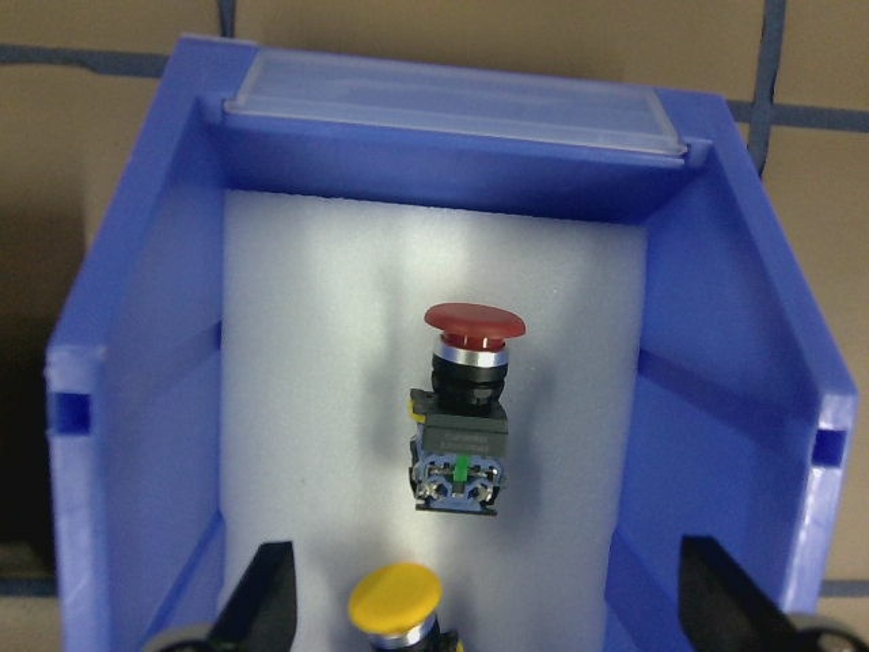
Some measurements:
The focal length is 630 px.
[request] I want to know the distance between the gripper fingertips and the yellow button at x=399, y=594. [mm] Use a full sentence.
[reply] Measured from the fingertips, the yellow button at x=399, y=594 is 113 mm away.
[request] What's the camera's distance to the red-capped button at x=475, y=326? [mm] Use a full sentence.
[reply] The red-capped button at x=475, y=326 lies at roughly 223 mm from the camera.
[request] To get the red-capped button at x=475, y=326 straight ahead of the gripper, up or down in its camera view? Use a full sentence.
[reply] For pointing at the red-capped button at x=475, y=326, the required shift in the wrist image is up.
